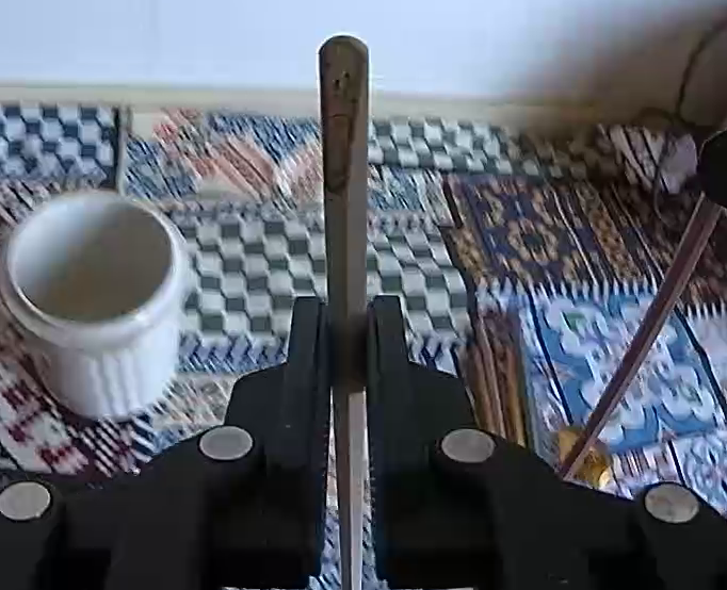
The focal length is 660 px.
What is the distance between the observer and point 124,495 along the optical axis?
7.8 centimetres

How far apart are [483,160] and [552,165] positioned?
77mm

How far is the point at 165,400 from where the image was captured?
350 millimetres

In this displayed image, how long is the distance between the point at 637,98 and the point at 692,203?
0.408 feet

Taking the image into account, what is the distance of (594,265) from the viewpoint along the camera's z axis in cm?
49.4

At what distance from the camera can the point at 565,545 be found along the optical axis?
2.72 inches

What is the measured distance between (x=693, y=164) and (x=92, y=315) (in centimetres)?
45.3

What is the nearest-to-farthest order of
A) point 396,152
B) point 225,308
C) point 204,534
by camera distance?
point 204,534 → point 225,308 → point 396,152

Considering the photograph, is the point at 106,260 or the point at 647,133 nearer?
the point at 106,260

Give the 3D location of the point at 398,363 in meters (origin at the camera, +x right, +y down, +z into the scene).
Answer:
(0.005, 0.011, 0.103)

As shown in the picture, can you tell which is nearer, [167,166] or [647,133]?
[167,166]

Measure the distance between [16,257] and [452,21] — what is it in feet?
1.144

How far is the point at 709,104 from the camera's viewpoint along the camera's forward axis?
1.887 ft

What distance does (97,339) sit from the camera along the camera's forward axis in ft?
0.871

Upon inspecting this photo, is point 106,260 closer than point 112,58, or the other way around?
point 106,260

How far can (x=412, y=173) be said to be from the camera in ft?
1.643

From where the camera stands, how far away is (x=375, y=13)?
17.18 inches

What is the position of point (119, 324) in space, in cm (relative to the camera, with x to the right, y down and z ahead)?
(-10.3, 1.6, 26.9)

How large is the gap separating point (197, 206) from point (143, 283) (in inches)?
5.29

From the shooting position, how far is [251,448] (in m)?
0.084

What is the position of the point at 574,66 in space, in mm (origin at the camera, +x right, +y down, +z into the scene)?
(183, -190, 518)

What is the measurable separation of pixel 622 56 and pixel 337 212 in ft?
1.681

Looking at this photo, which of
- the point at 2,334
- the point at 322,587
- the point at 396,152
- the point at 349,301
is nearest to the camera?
the point at 349,301
